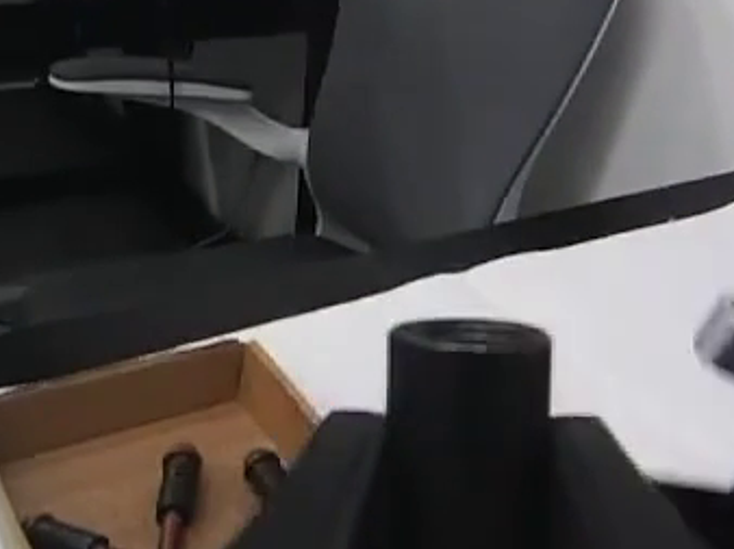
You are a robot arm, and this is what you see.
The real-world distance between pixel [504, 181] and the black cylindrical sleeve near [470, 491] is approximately 102.2 centimeters.
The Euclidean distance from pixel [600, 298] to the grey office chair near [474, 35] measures 47.2 centimeters.
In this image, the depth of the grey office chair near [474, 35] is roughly 116.3 centimeters.
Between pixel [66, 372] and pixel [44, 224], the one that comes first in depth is pixel [66, 372].
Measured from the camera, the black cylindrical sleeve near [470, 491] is 10.4 centimeters away.
